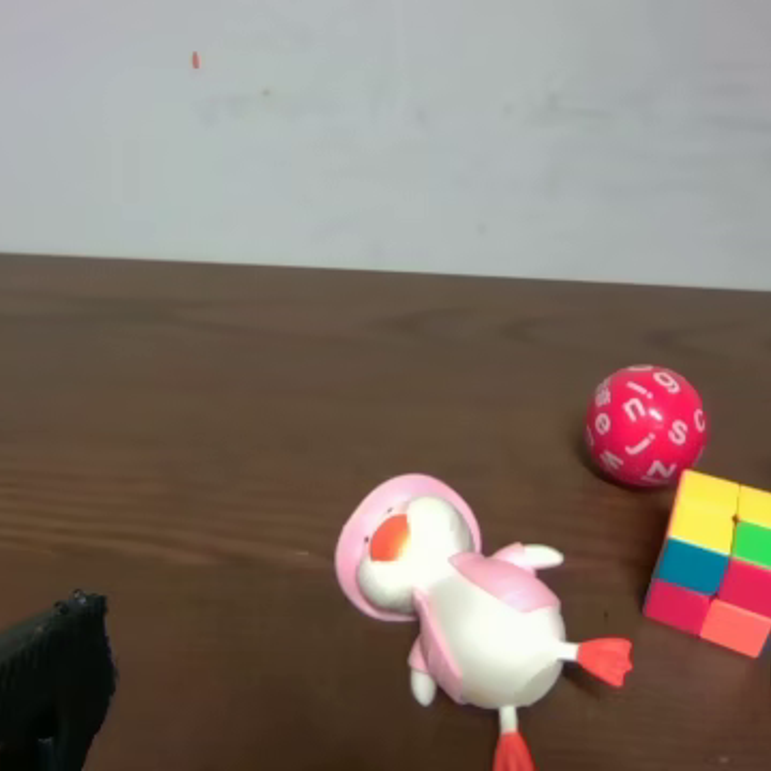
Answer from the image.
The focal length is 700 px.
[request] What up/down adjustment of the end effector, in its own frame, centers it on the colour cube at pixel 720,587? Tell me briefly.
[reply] You'd move 0.122 metres down.
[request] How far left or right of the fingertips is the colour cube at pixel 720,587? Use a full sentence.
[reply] Measured left/right from the fingertips, the colour cube at pixel 720,587 sits 0.115 metres right.
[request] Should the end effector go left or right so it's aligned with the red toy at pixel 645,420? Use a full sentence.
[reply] In this image, the red toy at pixel 645,420 sits on the gripper's right.
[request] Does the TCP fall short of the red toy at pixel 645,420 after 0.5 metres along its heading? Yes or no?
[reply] No
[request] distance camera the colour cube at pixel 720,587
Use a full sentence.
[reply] The colour cube at pixel 720,587 lies at roughly 0.278 metres from the camera.
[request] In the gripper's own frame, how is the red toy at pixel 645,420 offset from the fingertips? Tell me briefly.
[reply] You'd move 0.105 metres right, 0.094 metres down and 0.232 metres forward.
